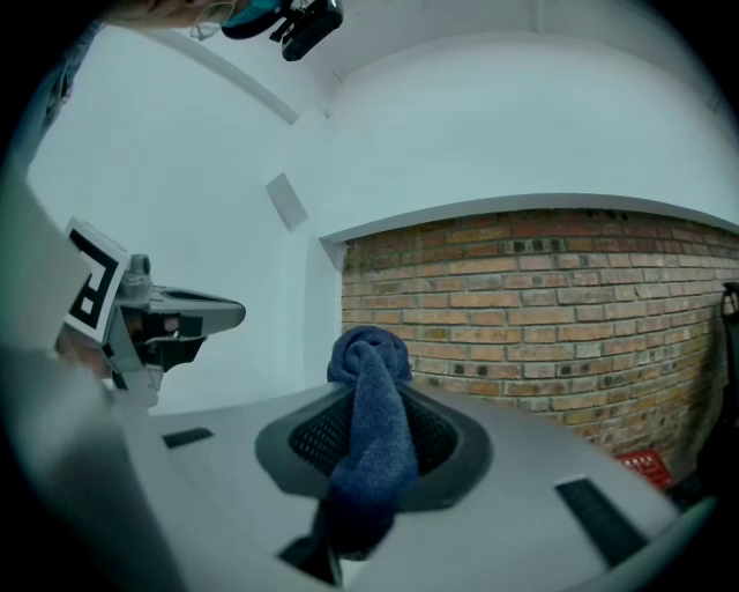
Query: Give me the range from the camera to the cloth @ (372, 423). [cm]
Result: 6.5 cm.
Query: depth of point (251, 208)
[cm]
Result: 58.3 cm.
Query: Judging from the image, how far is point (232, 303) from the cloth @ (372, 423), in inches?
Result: 7.6 in.
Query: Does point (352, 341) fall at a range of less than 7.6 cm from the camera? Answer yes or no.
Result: No.
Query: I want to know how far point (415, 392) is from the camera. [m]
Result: 0.080 m.
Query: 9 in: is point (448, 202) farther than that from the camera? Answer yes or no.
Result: Yes.
